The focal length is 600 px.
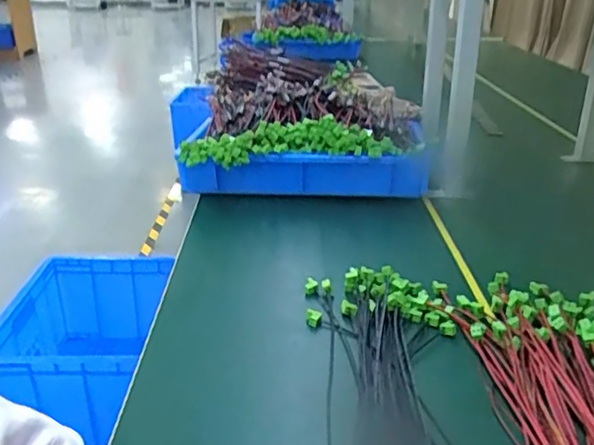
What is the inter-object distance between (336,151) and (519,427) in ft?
1.953

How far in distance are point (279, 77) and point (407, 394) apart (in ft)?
3.215

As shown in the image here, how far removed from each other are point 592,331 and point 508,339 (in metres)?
0.083

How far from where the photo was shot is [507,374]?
60.7 centimetres

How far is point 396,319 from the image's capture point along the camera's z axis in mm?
691

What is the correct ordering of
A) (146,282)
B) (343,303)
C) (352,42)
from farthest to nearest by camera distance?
(352,42) > (146,282) > (343,303)

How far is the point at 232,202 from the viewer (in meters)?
1.076

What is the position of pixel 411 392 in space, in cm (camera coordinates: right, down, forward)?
(11.2, 16.7, 58.8)

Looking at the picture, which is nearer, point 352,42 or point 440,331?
point 440,331

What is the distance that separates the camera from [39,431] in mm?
369

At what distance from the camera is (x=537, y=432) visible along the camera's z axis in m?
0.532

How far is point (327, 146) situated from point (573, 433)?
63.9 centimetres

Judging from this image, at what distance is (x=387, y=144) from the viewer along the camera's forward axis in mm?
1016

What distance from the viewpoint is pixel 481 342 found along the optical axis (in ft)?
2.153

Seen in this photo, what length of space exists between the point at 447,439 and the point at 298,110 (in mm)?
758

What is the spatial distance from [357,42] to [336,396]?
241.8 cm

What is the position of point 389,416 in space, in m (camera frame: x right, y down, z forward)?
(0.086, 0.181, 0.557)

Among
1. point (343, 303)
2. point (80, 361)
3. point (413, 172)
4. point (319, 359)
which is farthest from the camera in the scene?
point (80, 361)

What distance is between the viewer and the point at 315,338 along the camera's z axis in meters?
0.689

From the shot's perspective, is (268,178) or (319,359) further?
(268,178)

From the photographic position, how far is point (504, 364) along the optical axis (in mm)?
621

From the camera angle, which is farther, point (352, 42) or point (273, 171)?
point (352, 42)

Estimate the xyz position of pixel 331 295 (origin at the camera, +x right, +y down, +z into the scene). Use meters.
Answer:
(0.044, 0.092, 0.755)
